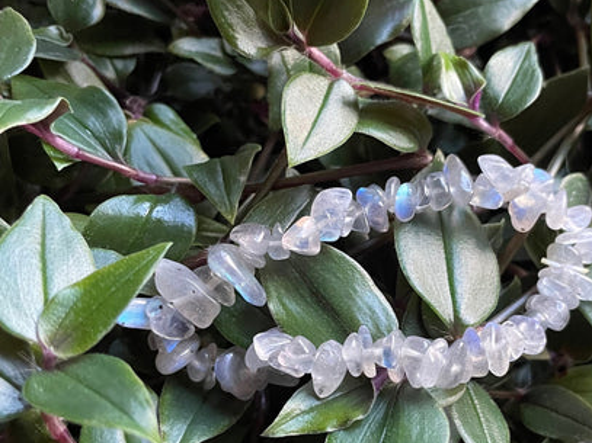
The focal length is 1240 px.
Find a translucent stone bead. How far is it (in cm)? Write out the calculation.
Position in the image: (185, 292)
Opposite edges: (159, 263), (213, 320)
Apparent size = sqrt((213 - 159)**2 + (320 - 263)**2) = 79 px
Real size ~ 1.2 cm
Distance from the camera = focal length * real size / apparent size = 1240 * 1.2 / 79 = 18.8 cm
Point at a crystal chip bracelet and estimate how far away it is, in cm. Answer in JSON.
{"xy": [367, 350], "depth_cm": 18.0}
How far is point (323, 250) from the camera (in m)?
0.190
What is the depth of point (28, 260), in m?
0.168
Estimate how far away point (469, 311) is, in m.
0.189
